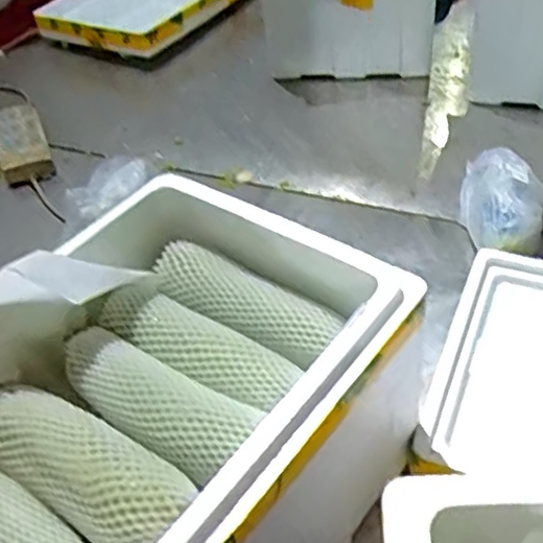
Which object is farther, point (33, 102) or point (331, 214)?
point (33, 102)

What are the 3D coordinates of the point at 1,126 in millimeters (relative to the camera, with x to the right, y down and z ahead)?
(-434, -234, 1139)

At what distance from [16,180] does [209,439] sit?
72.8 centimetres

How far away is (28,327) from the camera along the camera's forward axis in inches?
21.72

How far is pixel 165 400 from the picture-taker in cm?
51.8

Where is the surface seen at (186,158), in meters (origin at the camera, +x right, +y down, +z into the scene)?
(-0.130, -0.174, 1.062)

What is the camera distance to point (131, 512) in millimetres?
461

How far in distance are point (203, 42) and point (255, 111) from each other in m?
0.314

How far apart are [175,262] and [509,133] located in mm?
636

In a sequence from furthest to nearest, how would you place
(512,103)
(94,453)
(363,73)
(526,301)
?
(363,73) > (512,103) > (526,301) > (94,453)

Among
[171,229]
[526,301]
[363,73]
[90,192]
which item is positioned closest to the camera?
[171,229]

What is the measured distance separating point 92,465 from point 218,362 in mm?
124

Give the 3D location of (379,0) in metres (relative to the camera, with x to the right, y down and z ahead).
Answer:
(0.174, -0.436, 1.085)

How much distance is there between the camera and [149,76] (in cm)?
134.1

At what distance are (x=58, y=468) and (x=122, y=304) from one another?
0.158 m

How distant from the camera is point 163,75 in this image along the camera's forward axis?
4.429 feet

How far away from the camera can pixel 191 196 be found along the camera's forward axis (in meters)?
0.634

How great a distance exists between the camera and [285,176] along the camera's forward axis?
1.030 meters

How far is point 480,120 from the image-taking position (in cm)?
105.9

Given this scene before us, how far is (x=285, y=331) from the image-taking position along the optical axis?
1.856 ft

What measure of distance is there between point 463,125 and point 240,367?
2.194 ft

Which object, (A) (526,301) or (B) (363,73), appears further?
(B) (363,73)

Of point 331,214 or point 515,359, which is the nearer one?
point 515,359
